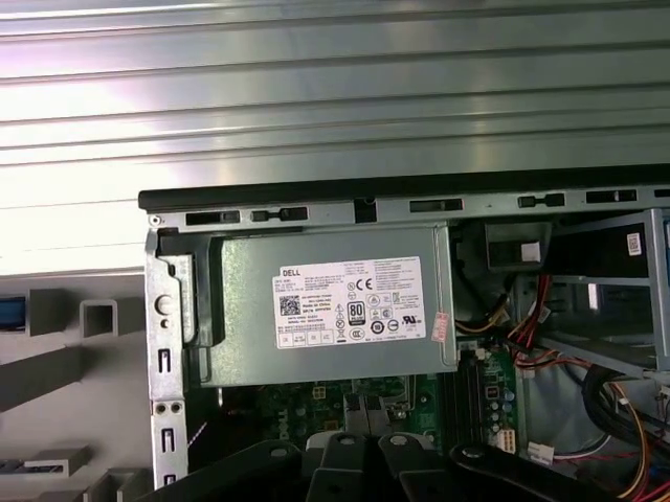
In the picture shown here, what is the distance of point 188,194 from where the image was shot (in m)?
0.20

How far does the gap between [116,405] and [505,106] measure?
0.45m

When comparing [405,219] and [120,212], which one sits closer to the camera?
[405,219]

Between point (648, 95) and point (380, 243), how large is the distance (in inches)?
14.06

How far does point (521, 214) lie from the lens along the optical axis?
0.695ft

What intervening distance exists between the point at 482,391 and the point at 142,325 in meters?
0.30

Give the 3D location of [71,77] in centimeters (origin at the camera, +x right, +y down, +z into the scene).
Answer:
(-24.2, -16.5, 37.7)

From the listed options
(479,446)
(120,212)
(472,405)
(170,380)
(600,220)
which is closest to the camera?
(479,446)

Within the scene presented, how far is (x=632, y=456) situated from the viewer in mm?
364

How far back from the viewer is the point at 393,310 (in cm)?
21.6

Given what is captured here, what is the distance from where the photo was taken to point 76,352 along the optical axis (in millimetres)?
357

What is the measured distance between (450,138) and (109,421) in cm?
39.9

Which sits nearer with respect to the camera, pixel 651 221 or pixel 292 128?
pixel 651 221

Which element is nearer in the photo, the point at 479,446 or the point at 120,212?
the point at 479,446

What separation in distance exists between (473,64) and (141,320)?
1.260 feet

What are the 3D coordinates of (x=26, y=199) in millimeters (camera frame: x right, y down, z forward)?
(-280, -52, 372)

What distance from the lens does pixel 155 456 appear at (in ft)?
0.64

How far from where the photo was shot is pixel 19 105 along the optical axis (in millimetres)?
375

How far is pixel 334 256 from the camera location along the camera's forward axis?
0.709 ft

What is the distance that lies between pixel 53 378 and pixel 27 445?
0.286ft

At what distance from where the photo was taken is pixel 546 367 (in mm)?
371

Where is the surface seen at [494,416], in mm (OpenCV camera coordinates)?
(134, 135, 346)

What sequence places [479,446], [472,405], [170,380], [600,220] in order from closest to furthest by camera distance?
[479,446], [170,380], [600,220], [472,405]
